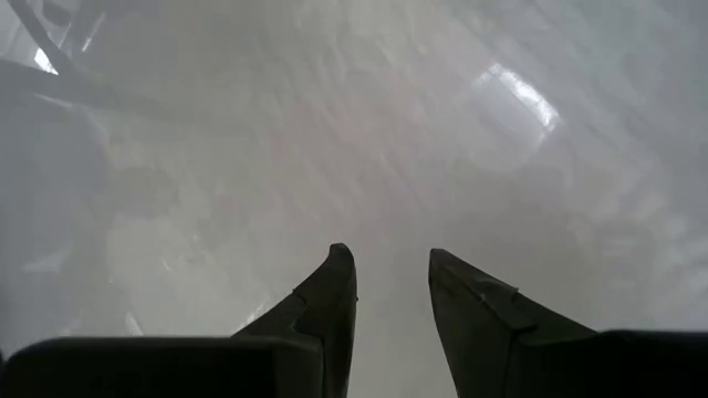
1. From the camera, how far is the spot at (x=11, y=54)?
Around 32.5cm.
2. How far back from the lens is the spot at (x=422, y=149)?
Around 17.2cm.
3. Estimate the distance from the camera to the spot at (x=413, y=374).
Around 17.2cm.
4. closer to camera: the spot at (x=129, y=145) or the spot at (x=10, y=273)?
The spot at (x=129, y=145).
